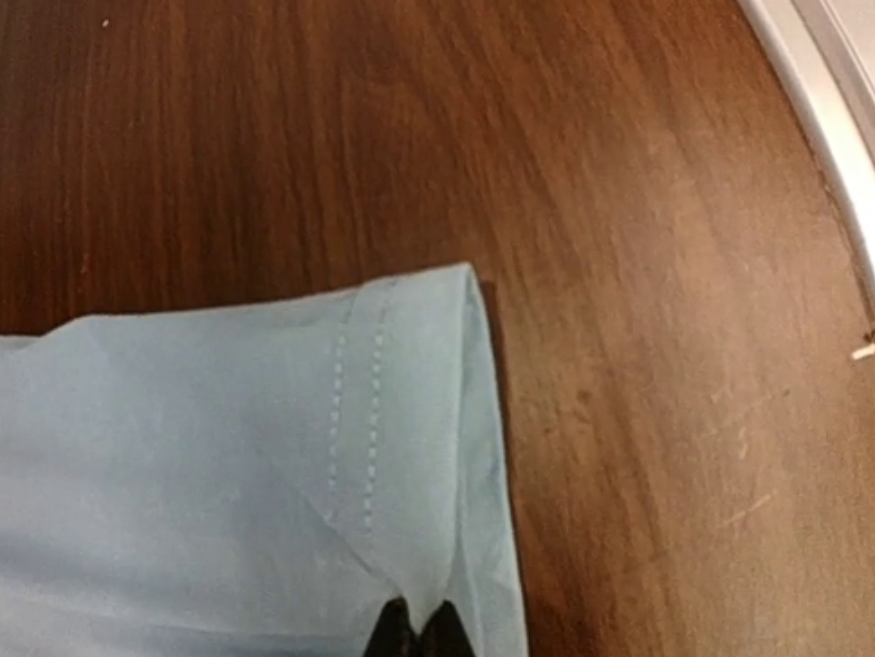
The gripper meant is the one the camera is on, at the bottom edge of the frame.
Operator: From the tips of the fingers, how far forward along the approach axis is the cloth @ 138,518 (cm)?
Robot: 3.1 cm.
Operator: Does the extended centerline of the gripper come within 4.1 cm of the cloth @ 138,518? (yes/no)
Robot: No.
